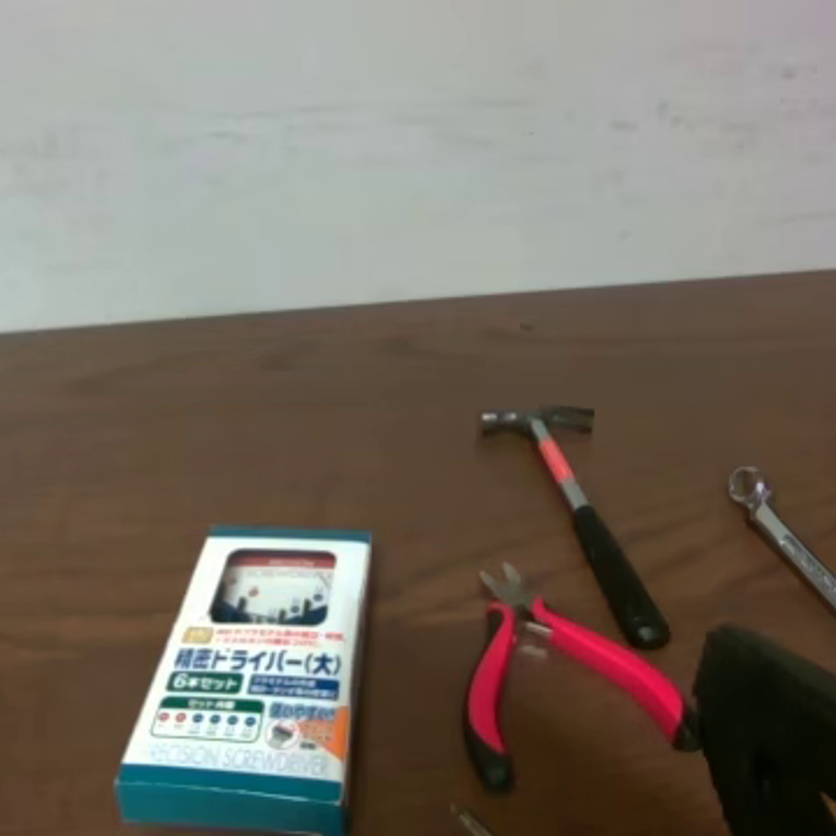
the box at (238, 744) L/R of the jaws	left
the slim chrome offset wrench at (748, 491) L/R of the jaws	right
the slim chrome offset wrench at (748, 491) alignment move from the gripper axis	right by 21.7 cm / down by 12.7 cm
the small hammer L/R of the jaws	right
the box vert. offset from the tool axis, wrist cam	down by 13.6 cm
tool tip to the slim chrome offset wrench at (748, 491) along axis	26.8 cm
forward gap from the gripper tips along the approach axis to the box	11.3 cm
